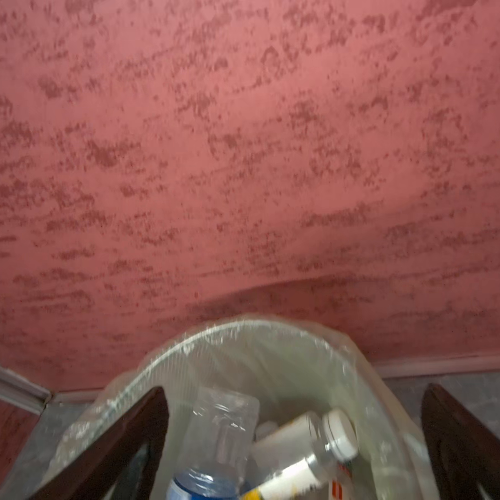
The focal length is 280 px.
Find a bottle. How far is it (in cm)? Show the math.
Location: (218, 436)
Endpoints: (184, 440), (246, 459)
Span in pixels = √((246 - 184)² + (459 - 440)²) = 65 px
Physical span ≈ 6.8 cm
Depth = focal length · physical span / span in pixels = 280 · 6.8 / 65 = 29.3 cm
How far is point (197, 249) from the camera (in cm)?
31.5
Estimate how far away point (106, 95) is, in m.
0.21
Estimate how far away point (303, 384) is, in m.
0.28
